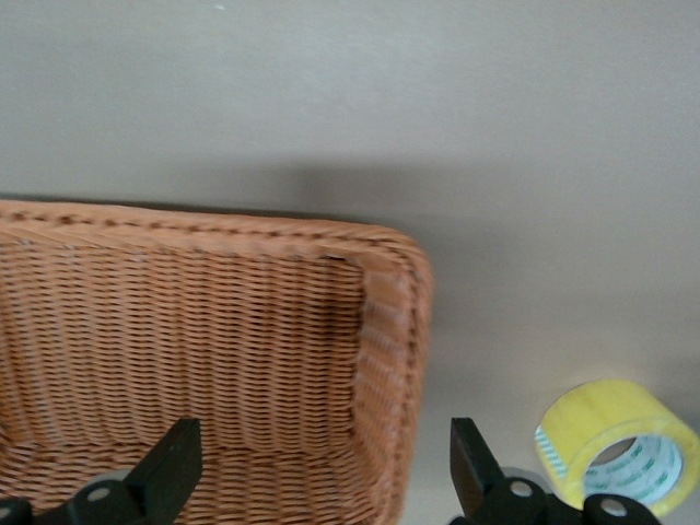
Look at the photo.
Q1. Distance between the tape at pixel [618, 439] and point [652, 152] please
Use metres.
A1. 0.206 metres

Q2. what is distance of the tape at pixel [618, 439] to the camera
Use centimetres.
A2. 30.9 centimetres

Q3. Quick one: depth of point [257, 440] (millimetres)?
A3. 345 millimetres

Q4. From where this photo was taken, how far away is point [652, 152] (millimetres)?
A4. 286 millimetres

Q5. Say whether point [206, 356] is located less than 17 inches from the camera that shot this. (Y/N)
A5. Y

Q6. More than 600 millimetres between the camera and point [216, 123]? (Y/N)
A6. N

